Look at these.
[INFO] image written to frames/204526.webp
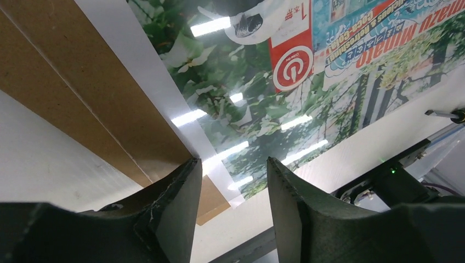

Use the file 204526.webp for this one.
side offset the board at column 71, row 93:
left by 6.2 centimeters
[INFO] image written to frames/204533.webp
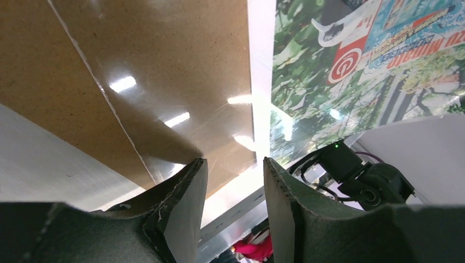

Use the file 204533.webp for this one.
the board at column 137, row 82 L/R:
left
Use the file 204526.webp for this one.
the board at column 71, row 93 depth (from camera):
9.2 centimeters
